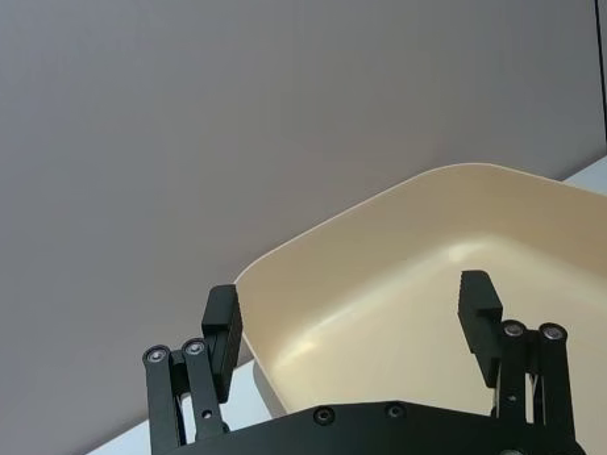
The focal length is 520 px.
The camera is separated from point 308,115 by 386 millimetres.
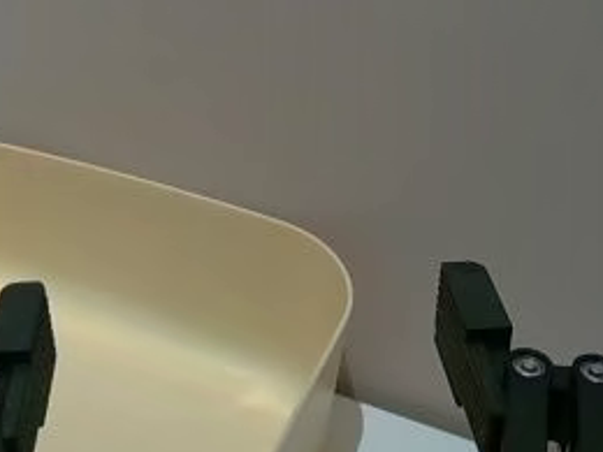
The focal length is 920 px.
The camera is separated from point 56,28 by 384 millimetres.
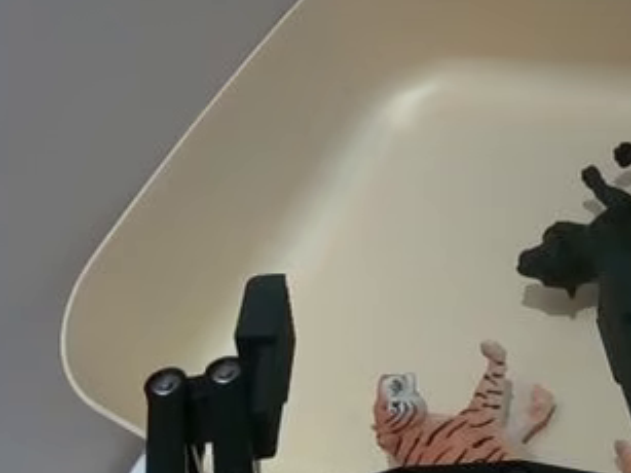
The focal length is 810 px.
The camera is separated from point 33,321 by 298 millimetres.
